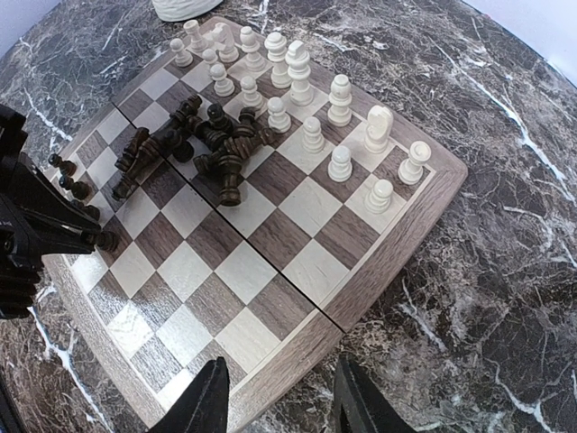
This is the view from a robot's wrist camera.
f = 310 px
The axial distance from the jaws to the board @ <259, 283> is 0.088 m.
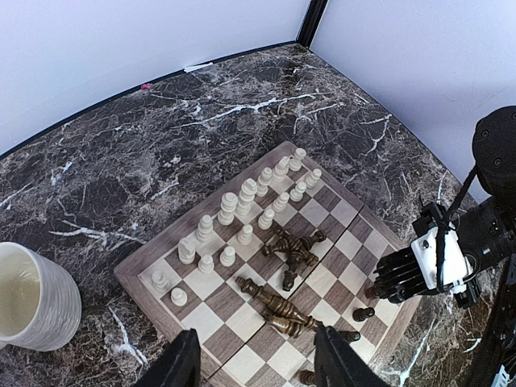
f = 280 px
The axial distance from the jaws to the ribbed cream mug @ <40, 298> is 0.056 m.
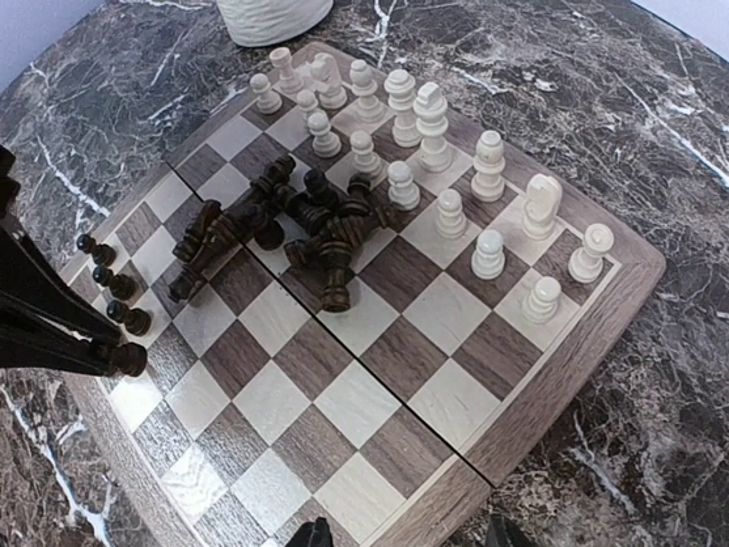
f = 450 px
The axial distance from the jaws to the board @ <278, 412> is 0.099 m.
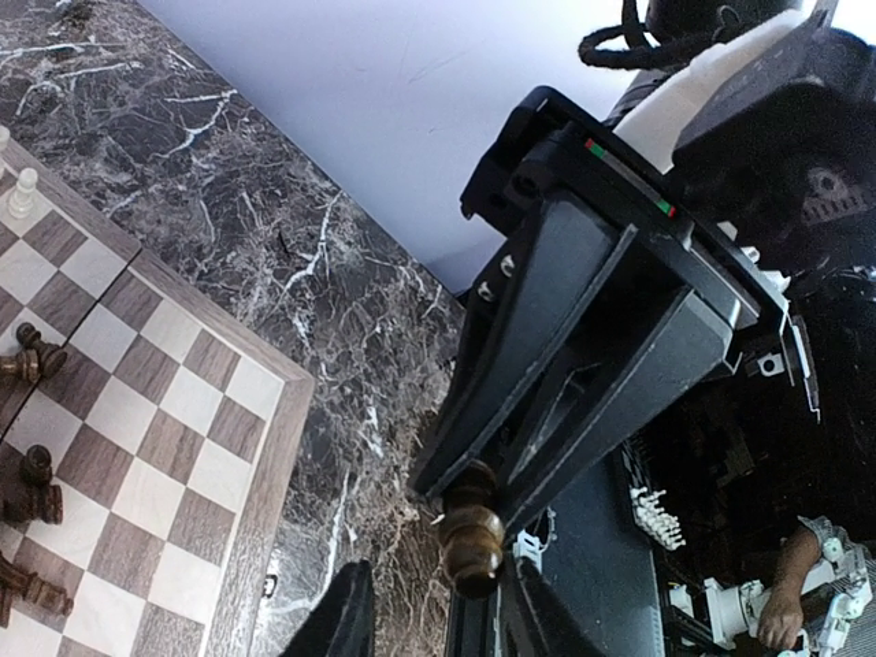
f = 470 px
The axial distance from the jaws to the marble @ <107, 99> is 0.287 m.
